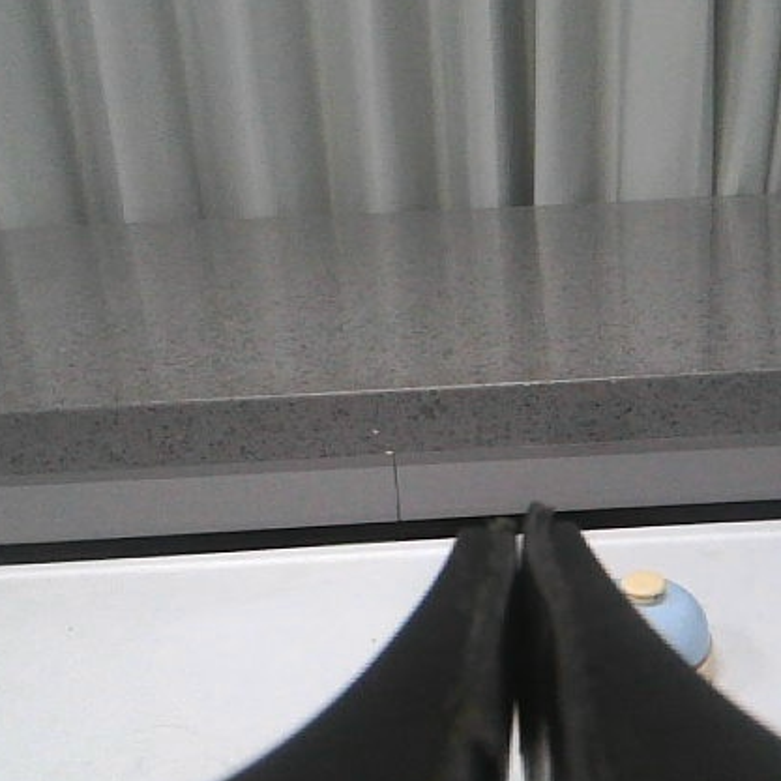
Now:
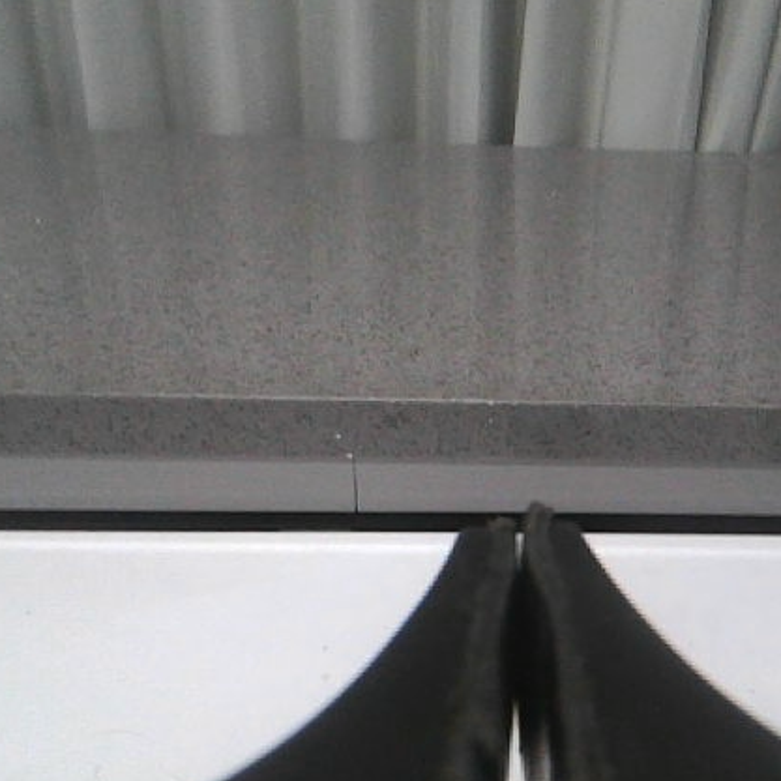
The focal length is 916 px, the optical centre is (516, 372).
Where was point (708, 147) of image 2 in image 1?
[725, 192]
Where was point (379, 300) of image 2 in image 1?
[410, 319]
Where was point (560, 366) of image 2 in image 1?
[596, 353]
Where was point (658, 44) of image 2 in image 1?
[666, 95]
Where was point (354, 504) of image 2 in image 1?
[398, 512]
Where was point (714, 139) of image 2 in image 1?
[730, 186]
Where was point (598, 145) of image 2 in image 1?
[616, 199]
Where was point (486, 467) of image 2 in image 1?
[528, 458]
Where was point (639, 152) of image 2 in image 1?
[658, 201]
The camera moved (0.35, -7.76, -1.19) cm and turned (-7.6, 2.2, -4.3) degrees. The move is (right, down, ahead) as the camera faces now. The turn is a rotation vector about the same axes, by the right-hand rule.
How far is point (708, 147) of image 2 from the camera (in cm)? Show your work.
In image 1: (725, 192)
Lens distortion: small
With the camera's turn undone = (725, 192) rotated by (7.6, -2.2, 4.3) degrees = (713, 79)
Disparity in y = 79 - 147 = -68 px
Pixels from centre = 79 - 372 = -293 px
Depth = (focal length * move down - pixels from centre * move ahead) / disparity = (916 * (-7.76) - (-293) * (-1.19)) / (-68) = (-7108.16 - 348.67) / (-68) = -7456.83 / (-68) = 109.7 cm
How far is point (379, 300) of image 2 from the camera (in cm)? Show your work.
In image 1: (410, 319)
Lens distortion: small
With the camera's turn undone = (410, 319) rotated by (7.6, -2.2, 4.3) degrees = (381, 186)
Disparity in y = 186 - 300 = -114 px
Pixels from centre = 186 - 372 = -186 px
Depth = (focal length * move down - pixels from centre * move ahead) / disparity = (916 * (-7.76) - (-186) * (-1.19)) / (-114) = (-7108.16 - 221.34) / (-114) = -7329.5 / (-114) = 64.3 cm
